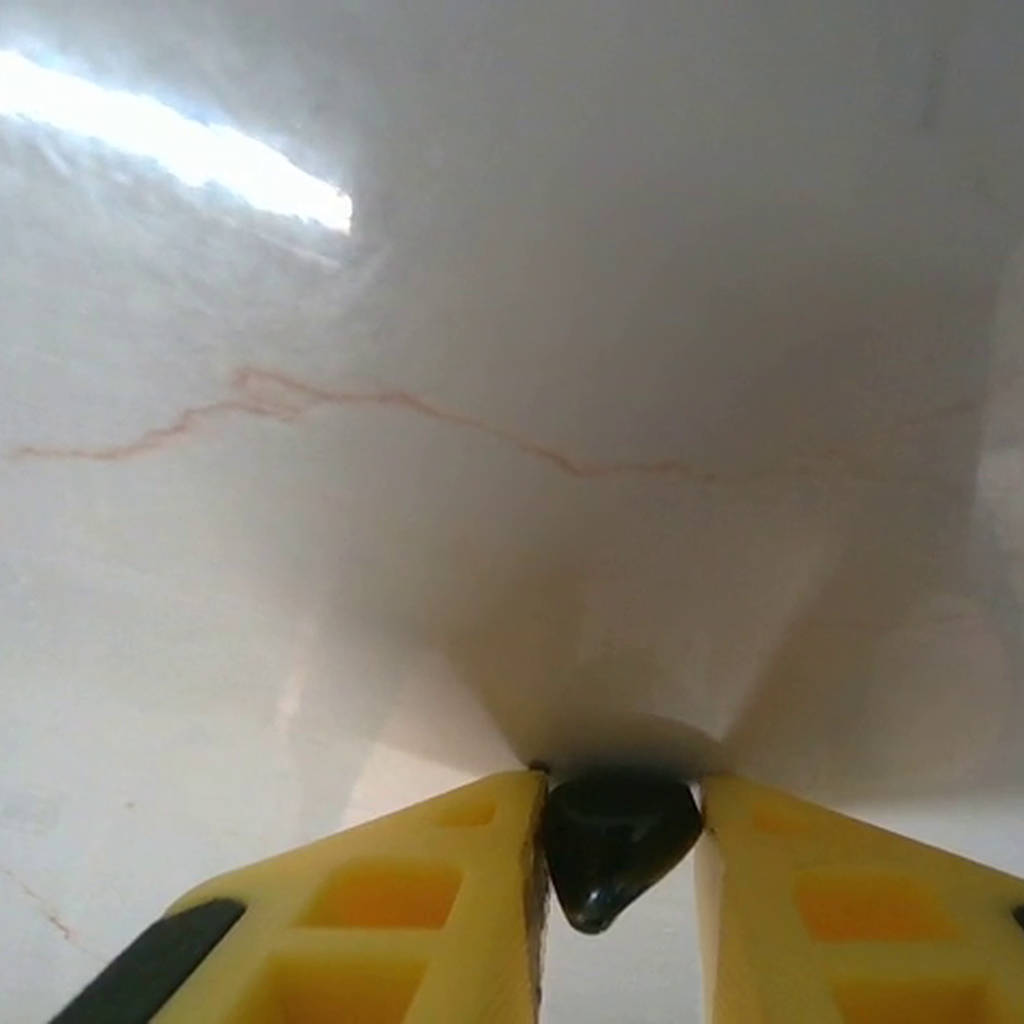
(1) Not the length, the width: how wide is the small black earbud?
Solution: About 1.7 centimeters, judging by the image.
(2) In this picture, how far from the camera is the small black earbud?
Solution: Looks like 8.1 centimeters.
